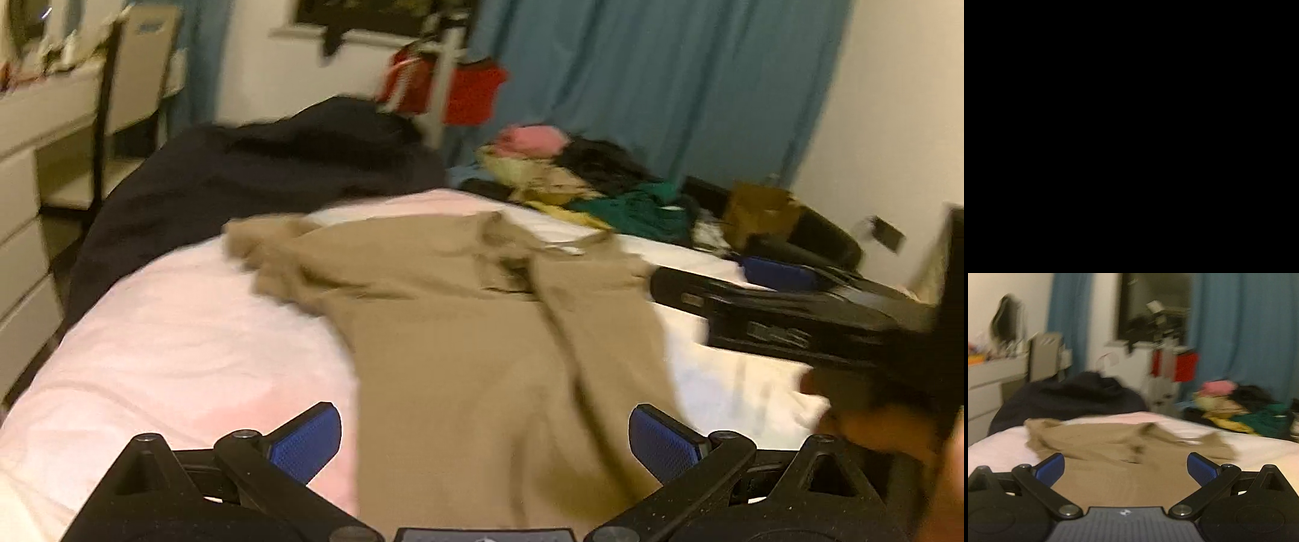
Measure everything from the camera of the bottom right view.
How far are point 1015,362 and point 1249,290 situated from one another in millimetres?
1885

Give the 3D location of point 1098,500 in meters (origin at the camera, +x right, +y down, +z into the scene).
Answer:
(-0.055, 0.149, 0.279)

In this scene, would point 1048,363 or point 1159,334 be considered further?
point 1048,363

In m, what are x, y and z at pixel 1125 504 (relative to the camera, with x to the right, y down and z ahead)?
(-0.012, 0.151, 0.274)

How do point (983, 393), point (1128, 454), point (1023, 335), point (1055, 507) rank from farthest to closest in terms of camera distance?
1. point (1023, 335)
2. point (983, 393)
3. point (1128, 454)
4. point (1055, 507)

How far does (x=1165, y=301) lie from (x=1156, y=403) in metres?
1.069

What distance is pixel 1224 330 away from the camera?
1.299 meters

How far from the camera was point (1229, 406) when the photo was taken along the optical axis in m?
1.123

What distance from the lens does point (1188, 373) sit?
1208 mm

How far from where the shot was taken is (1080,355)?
6.340 ft

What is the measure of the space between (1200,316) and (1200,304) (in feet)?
0.328

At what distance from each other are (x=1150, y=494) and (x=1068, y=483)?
14.5 centimetres

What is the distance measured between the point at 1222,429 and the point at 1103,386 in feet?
2.588

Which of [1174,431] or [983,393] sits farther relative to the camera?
[983,393]

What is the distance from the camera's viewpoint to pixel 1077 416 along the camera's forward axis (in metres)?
0.568

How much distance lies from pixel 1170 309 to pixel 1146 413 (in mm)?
1379

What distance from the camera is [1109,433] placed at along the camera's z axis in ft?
1.572

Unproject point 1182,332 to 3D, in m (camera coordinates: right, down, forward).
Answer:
(0.434, -0.666, 1.584)

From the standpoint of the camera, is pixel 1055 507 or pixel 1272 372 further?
pixel 1272 372

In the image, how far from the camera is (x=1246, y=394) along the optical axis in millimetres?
1179

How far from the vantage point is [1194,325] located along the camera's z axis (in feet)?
4.452

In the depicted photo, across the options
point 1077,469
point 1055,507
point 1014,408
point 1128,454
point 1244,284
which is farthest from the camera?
point 1244,284

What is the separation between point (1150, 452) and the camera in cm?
41.5
